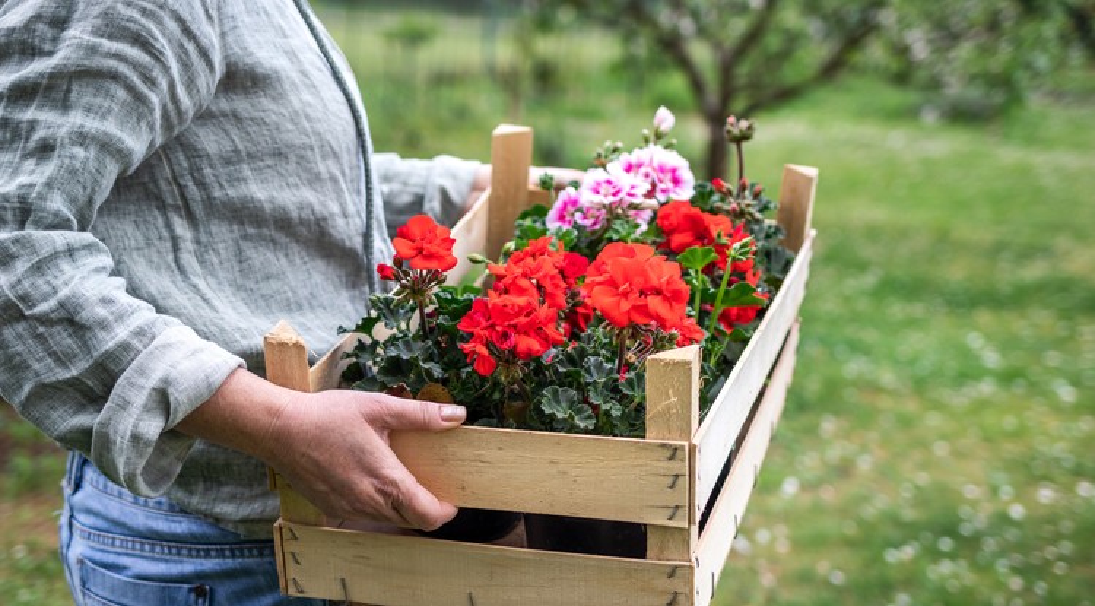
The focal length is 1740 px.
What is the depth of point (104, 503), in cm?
137.7
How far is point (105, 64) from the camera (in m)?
1.178
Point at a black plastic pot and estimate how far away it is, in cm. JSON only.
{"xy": [586, 536], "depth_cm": 128.7}
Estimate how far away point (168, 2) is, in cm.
121.0
